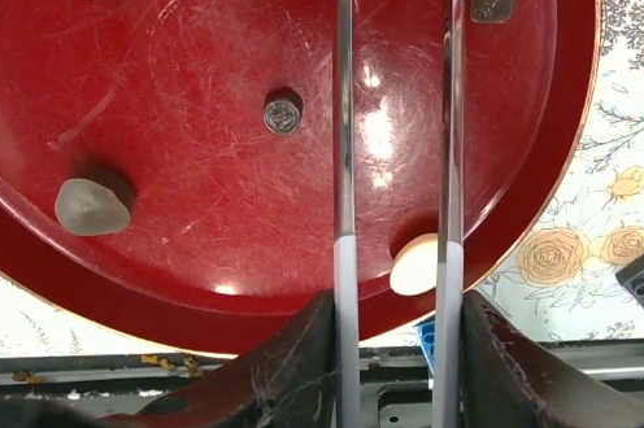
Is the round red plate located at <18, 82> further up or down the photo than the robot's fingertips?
Up
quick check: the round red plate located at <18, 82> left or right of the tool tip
Left
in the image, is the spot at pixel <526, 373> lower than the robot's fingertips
Yes
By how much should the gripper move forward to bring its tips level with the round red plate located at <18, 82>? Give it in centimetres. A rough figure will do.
12 cm
